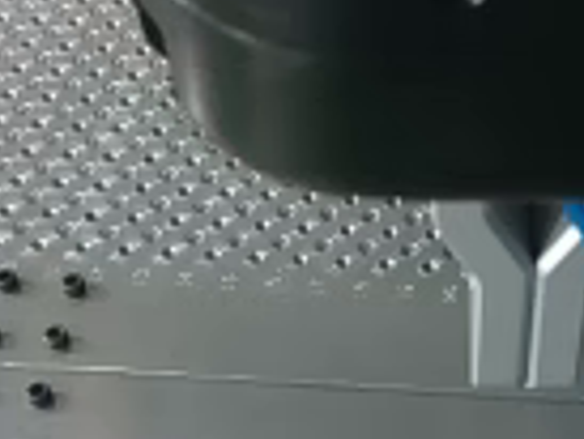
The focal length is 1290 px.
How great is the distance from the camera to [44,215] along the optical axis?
62.2 cm

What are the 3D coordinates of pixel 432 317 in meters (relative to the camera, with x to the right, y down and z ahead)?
(0.062, 0.043, 0.564)

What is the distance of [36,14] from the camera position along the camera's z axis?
72.8 cm

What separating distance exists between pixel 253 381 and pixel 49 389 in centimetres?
8.4

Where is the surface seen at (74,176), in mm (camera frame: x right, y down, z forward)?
(-103, -20, 638)

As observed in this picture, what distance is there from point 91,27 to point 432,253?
0.242 m

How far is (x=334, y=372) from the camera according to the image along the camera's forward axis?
1.794 ft

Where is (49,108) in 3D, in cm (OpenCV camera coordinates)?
(-12.1, -5.5, 67.4)

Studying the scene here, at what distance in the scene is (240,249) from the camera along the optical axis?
0.599m

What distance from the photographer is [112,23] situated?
2.358 ft

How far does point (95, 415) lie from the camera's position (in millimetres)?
540

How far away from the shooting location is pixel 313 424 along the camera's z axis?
1.739 feet

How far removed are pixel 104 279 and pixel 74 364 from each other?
0.158ft

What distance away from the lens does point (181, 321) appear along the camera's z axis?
1.876 feet

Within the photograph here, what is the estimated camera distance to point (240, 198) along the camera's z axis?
623 mm
